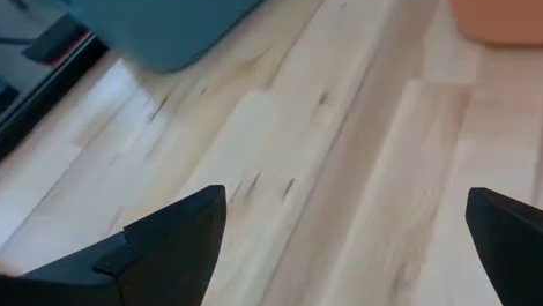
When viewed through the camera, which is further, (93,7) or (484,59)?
(93,7)

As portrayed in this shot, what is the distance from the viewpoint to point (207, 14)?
0.356m

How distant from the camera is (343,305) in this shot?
195 millimetres

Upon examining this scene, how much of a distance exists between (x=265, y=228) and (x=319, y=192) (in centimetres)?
4.1

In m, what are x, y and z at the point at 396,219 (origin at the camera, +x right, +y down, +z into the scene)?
(0.072, 0.038, 0.209)

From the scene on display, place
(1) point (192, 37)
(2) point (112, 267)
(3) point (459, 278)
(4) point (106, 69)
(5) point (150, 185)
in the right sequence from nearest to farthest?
(2) point (112, 267) < (3) point (459, 278) < (5) point (150, 185) < (1) point (192, 37) < (4) point (106, 69)

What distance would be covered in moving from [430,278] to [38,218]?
1.008 ft

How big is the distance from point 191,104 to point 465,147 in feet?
0.760

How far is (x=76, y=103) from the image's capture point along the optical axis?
41.9 centimetres

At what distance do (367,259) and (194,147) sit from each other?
168mm

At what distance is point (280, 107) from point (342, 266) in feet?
0.456

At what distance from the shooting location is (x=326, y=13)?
0.352 metres

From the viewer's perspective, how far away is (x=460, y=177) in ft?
0.683

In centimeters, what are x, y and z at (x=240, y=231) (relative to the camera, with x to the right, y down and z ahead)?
(-1.9, 5.0, 24.6)

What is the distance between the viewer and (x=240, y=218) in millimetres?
252

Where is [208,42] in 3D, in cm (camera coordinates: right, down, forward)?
(-6.1, -10.9, 37.4)

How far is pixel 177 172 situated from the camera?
30.0 cm

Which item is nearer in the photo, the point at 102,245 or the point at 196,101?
the point at 102,245

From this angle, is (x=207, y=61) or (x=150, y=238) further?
(x=207, y=61)

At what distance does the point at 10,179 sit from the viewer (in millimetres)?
380

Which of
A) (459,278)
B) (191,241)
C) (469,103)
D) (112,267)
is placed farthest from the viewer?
(469,103)

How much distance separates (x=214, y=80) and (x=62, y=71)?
199mm

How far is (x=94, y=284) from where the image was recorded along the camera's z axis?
5.9 cm
